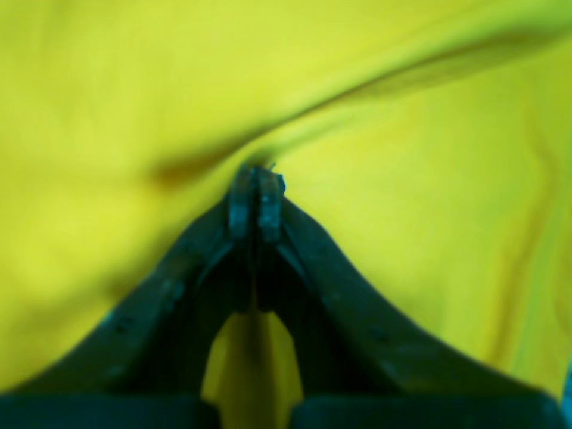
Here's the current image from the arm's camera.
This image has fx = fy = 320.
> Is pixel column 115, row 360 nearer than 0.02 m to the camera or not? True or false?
False.
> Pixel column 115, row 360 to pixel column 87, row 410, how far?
~12 mm.
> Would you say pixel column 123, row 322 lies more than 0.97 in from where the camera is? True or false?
True.
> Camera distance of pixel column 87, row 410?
~39 mm.
